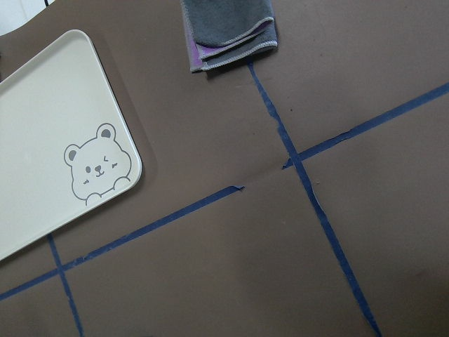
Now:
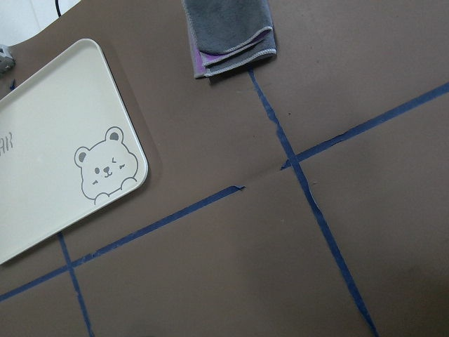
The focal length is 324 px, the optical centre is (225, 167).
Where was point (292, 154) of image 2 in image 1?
[295, 153]
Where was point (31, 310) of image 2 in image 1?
[21, 315]
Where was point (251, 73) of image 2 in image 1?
[251, 66]
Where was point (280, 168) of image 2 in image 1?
[282, 168]
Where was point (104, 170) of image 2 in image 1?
[96, 169]
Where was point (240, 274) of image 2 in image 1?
[239, 279]
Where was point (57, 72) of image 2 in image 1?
[45, 65]
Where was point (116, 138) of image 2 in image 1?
[108, 135]
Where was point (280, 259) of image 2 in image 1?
[282, 262]
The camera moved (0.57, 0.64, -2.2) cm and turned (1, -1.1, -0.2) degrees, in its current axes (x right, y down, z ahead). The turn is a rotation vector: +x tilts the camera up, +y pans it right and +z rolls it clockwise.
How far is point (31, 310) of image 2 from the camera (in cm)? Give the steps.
Same point in image 1: (21, 315)
Lens distortion: small
Without the rotation = (21, 315) rotated by (-1, 1.1, 0.2) degrees = (27, 319)
Disparity in y = 319 - 310 = 9 px, too small to triangulate
Depth by eye ~ 54.7 cm
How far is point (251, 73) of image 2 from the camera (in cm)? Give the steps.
Same point in image 1: (251, 66)
Lens distortion: small
Without the rotation = (251, 66) rotated by (-1, 1.1, 0.2) degrees = (257, 72)
Disparity in x = 257 - 251 = 6 px, too small to triangulate
Depth by eye ~ 44.1 cm
